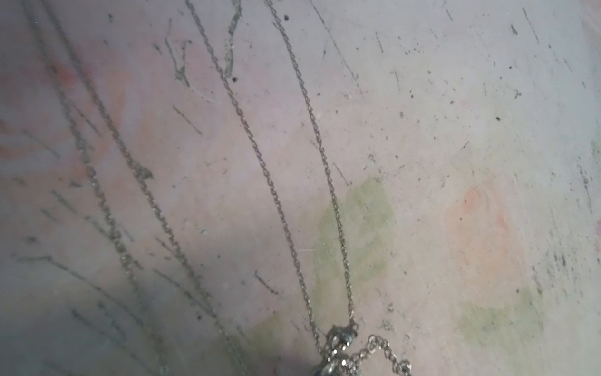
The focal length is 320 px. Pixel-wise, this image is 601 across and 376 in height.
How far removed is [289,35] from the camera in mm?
113

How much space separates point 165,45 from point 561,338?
18.6 centimetres

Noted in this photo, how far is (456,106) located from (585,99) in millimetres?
97

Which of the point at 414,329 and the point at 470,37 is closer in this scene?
the point at 414,329

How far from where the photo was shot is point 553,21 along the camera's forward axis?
0.540ft

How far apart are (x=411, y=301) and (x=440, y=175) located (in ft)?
0.156

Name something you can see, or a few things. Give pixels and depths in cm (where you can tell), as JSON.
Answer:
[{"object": "floral mat", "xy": [537, 118], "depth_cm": 14.7}, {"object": "necklace", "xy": [341, 363]}]

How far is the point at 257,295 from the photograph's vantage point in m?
0.092

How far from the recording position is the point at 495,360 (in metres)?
0.112

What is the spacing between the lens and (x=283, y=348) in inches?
3.59

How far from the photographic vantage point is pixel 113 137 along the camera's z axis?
0.300 feet

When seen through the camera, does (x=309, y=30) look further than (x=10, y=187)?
Yes

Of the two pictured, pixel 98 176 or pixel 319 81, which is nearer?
pixel 98 176

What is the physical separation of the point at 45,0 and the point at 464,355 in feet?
0.529

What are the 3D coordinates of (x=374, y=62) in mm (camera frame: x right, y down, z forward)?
(29, -43, 122)

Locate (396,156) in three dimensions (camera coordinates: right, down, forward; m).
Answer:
(0.036, -0.010, 0.117)

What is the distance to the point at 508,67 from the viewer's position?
0.146 metres

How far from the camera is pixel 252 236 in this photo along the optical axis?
3.78 inches
